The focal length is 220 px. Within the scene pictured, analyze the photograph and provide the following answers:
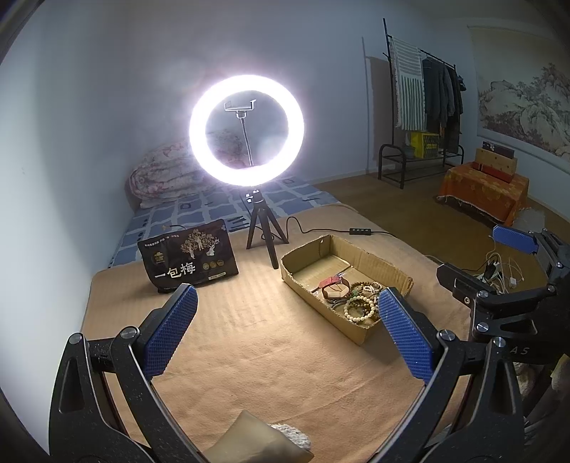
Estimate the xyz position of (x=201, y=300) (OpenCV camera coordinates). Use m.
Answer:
(-0.202, 0.181, 0.480)

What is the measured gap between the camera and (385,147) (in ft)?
6.656

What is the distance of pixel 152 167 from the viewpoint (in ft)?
3.357

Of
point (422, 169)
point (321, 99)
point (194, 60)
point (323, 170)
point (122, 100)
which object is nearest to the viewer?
point (122, 100)

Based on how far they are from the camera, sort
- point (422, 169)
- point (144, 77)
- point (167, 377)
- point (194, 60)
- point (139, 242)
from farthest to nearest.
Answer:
1. point (422, 169)
2. point (194, 60)
3. point (144, 77)
4. point (139, 242)
5. point (167, 377)

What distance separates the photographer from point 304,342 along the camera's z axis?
366 millimetres

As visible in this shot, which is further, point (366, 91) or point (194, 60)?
point (366, 91)

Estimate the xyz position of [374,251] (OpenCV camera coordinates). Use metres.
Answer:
(0.252, 0.074, 0.580)

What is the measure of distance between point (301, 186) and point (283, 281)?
0.722m

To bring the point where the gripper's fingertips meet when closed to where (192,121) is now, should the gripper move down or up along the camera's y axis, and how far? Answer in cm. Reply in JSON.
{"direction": "up", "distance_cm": 25.3}

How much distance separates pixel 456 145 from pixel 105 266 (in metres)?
3.229

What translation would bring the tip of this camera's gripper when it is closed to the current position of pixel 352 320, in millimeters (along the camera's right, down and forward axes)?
(130, 148, 252)

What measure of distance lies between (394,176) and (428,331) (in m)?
2.406

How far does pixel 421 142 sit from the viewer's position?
6.081ft

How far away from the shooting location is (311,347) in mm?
354

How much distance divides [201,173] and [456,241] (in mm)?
1605

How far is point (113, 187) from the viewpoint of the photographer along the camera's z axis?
84.5 centimetres

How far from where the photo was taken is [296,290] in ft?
1.516

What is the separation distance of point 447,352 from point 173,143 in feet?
4.493

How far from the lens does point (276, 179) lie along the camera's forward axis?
51.73 inches

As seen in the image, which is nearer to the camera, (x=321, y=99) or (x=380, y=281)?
(x=380, y=281)

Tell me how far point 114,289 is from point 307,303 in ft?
1.886

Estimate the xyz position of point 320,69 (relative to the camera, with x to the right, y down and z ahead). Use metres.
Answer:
(0.317, -1.413, 1.611)

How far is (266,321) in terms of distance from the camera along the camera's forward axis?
0.417 metres

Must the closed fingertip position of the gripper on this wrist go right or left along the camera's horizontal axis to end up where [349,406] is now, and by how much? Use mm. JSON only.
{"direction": "right", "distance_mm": 100}

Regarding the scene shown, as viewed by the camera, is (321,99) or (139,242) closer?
(139,242)

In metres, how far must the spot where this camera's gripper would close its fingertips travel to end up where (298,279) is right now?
0.393
